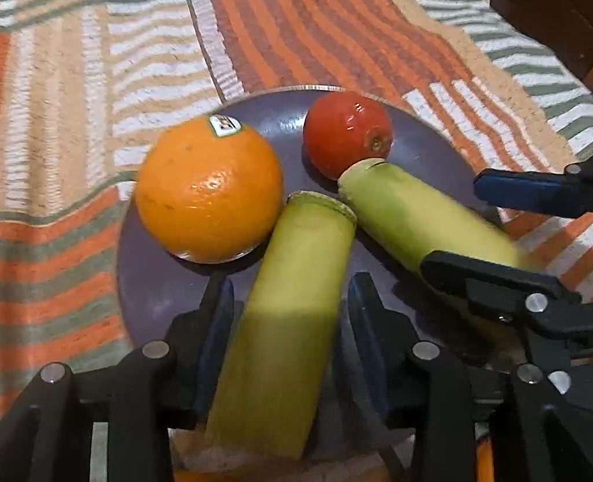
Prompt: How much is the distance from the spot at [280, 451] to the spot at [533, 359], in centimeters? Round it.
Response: 8

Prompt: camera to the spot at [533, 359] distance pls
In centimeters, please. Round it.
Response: 8

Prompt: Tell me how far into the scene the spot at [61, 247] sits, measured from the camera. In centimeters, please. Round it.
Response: 17

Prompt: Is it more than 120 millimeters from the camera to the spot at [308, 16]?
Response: yes

